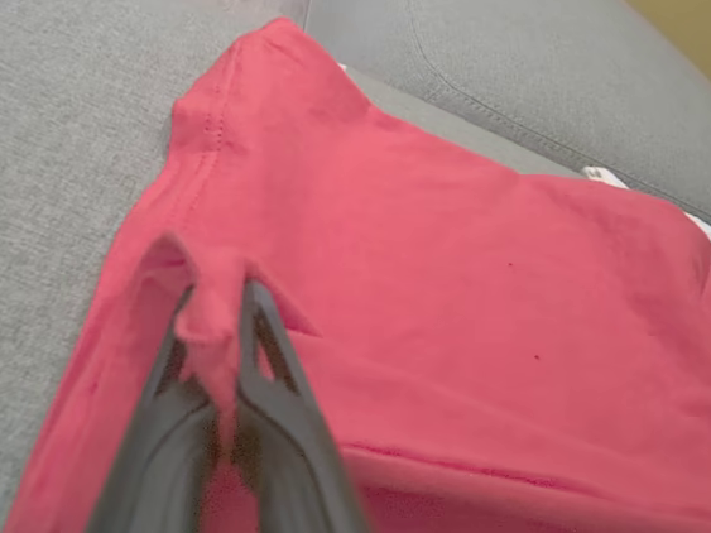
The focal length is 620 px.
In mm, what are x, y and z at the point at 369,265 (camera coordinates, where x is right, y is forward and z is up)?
(4, 197, 0)

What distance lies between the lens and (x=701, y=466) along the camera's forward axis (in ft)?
0.67

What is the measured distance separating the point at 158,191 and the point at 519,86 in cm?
45.8

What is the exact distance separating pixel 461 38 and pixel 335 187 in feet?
1.40

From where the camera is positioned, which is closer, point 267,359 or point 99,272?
point 267,359

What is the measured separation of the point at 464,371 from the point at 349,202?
0.229ft

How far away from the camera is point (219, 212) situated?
0.544ft

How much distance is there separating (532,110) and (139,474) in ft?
1.77

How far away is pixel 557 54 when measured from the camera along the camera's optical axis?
0.64 metres

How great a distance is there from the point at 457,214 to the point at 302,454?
0.18 meters

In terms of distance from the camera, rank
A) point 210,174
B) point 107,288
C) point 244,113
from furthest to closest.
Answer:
point 244,113 > point 210,174 > point 107,288

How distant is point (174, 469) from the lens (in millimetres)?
67

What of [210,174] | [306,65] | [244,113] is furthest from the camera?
[306,65]

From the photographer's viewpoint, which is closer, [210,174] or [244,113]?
[210,174]

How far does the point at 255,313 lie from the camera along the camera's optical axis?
9.5 centimetres

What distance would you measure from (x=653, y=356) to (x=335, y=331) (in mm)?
124

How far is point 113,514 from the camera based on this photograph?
6.0cm

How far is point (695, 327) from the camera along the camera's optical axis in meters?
0.25

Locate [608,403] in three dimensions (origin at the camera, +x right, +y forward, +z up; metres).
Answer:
(0.074, 0.206, -0.041)

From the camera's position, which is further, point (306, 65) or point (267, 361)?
point (306, 65)

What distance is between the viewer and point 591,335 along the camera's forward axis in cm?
22.8

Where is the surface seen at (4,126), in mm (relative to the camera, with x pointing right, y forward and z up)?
(-99, 160, 40)

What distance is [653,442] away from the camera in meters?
0.20
